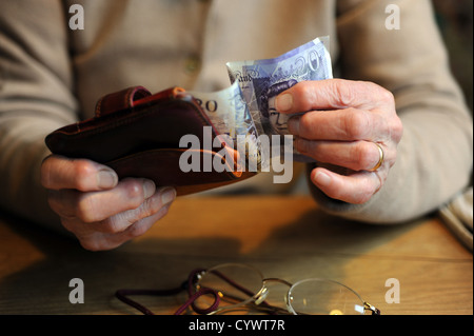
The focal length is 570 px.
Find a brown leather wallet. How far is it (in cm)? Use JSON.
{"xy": [146, 139], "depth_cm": 38.0}
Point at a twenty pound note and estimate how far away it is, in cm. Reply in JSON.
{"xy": [260, 96], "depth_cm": 42.0}
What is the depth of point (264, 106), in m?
0.42
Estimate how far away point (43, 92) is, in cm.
58.6
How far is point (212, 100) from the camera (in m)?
0.37
